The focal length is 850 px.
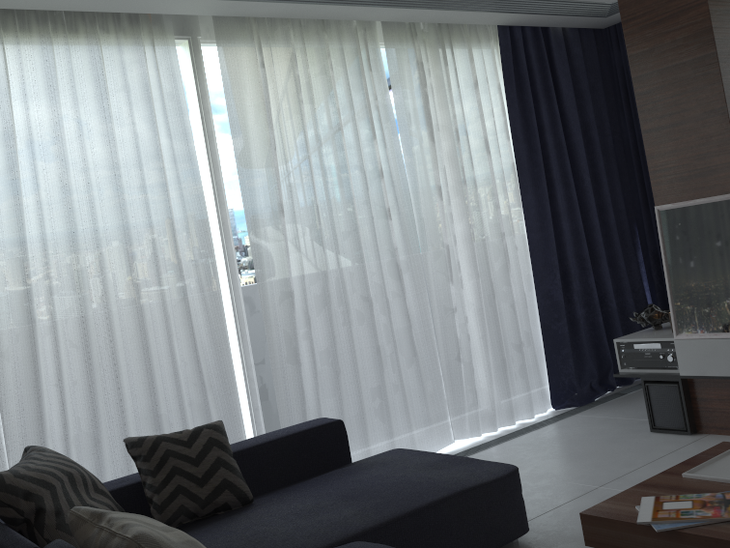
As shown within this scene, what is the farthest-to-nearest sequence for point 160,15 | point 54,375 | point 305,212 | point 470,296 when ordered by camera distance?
point 470,296 > point 305,212 > point 160,15 > point 54,375

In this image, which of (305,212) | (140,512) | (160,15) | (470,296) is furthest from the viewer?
(470,296)

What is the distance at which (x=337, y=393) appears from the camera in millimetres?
4610

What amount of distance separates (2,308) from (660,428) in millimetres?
3354

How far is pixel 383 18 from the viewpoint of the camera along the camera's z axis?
491 cm

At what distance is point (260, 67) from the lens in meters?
4.48

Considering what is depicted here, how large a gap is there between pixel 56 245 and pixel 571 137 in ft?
11.7

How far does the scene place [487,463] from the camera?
3540 mm

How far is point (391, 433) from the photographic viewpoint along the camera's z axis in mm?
4789

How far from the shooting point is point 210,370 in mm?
4301

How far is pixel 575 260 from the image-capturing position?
5836 millimetres

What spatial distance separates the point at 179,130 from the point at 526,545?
2529 mm

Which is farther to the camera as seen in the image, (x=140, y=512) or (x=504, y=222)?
(x=504, y=222)

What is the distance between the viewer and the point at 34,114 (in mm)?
3905

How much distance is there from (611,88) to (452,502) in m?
4.04

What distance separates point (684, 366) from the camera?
4432mm

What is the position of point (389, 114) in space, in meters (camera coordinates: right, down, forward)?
(0.15, -0.94, 4.99)

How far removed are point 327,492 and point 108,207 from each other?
172cm

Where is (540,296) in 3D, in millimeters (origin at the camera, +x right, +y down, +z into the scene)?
(1150, 143, 5600)

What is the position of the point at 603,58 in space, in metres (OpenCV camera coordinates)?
(1.76, -1.59, 6.20)

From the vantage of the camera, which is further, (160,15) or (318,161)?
(318,161)

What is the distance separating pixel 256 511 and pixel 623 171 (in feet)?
13.5

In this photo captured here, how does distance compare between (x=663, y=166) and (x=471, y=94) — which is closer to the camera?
(x=663, y=166)
